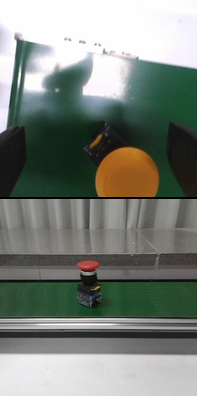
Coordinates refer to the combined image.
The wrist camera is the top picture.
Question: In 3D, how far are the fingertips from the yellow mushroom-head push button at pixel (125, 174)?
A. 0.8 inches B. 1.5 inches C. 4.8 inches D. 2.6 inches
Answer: A

